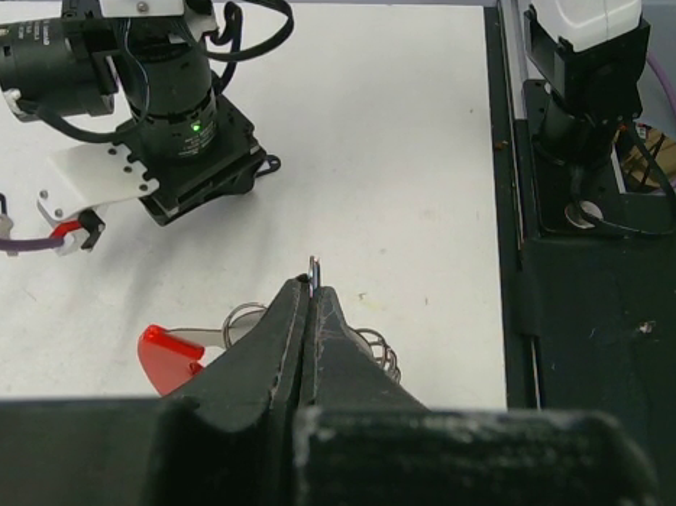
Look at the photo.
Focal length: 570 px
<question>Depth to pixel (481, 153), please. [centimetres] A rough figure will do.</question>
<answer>53 cm</answer>
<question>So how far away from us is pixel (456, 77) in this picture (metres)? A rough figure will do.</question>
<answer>0.60 m</answer>
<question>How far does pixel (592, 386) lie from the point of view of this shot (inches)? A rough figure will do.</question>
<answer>16 in</answer>
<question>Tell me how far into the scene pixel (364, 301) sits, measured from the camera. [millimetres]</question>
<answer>443 mm</answer>
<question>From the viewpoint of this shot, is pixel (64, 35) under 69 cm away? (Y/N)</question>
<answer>Y</answer>
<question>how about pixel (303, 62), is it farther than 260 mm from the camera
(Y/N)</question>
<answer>Y</answer>
